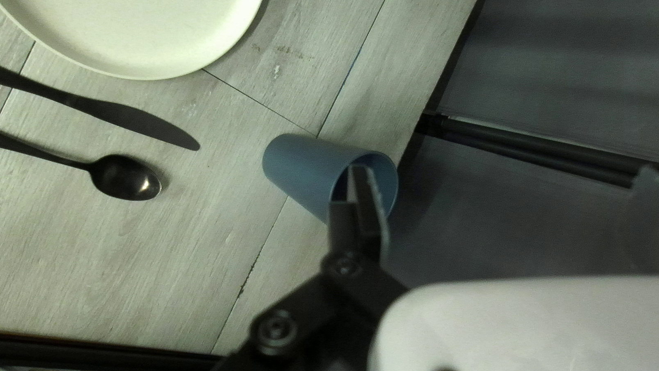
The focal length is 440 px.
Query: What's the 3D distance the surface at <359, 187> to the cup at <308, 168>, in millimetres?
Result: ~313 mm
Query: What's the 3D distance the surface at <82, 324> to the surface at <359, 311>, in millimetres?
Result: ~455 mm
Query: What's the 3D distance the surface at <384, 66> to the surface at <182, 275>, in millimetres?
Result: ~371 mm
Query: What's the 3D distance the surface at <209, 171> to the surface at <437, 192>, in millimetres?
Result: ~374 mm
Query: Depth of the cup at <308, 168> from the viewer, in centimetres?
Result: ~44.3 cm
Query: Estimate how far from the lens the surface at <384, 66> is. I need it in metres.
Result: ~0.600 m
